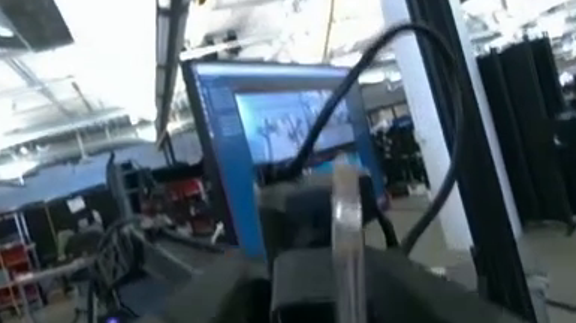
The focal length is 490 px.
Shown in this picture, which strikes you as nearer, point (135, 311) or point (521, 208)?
point (135, 311)

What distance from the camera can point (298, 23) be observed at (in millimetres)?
5153

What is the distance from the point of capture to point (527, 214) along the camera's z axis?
14.132 ft

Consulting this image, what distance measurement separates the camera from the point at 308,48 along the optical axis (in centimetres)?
518.5

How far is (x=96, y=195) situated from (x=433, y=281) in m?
5.62

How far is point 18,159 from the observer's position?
5.11 meters

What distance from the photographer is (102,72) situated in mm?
4966

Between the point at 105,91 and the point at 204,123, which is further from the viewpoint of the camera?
the point at 105,91

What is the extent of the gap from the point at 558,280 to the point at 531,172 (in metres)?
1.19

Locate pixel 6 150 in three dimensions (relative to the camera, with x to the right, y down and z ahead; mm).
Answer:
(-3043, -122, 5091)

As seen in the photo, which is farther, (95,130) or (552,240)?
(95,130)

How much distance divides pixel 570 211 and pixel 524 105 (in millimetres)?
961

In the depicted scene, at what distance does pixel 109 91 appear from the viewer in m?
5.25

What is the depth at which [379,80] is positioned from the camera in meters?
4.66

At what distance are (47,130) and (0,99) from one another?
0.58 meters

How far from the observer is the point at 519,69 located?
4.18 meters

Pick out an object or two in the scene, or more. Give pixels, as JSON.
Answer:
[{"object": "thin pale utensil handle", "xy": [349, 286]}]

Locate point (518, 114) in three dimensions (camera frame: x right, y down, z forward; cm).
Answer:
(194.5, -39.5, 419.7)
